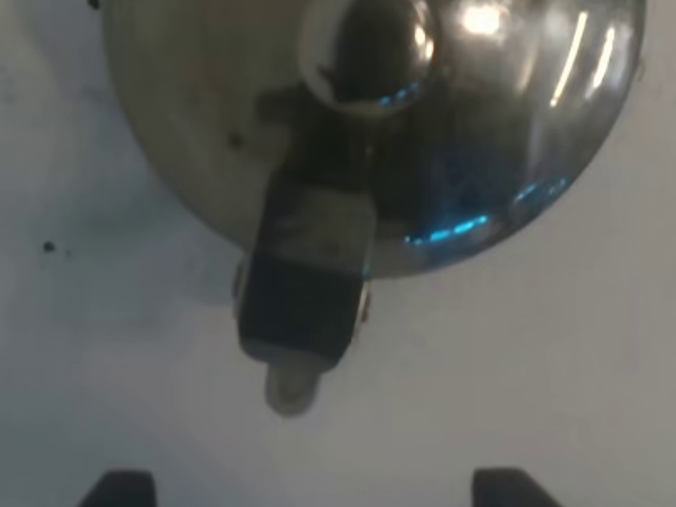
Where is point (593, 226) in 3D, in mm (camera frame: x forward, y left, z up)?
(245, -60, 6)

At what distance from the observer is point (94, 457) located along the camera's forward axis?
0.857 ft

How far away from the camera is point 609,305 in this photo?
0.252 metres

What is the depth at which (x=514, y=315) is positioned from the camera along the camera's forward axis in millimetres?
252

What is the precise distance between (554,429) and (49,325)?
5.09 inches

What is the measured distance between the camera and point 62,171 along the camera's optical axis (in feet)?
0.773

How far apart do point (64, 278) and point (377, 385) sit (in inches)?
3.22

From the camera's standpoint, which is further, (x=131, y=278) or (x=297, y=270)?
(x=131, y=278)

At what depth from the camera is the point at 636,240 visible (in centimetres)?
24.6

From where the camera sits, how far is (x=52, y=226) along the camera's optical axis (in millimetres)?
240

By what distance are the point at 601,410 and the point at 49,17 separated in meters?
0.164

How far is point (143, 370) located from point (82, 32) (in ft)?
0.275

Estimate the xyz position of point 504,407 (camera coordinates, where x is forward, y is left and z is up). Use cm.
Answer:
(26.0, -4.2, -3.9)

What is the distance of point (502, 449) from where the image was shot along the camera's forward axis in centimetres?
26.4

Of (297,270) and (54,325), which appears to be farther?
(54,325)

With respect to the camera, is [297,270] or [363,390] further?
[363,390]

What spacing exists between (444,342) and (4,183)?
113 mm

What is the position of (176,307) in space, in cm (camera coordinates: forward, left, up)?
(24.7, 4.0, -1.3)

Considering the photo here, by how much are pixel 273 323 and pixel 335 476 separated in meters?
0.127

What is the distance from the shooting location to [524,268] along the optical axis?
0.248 metres

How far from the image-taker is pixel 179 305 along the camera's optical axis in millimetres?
247
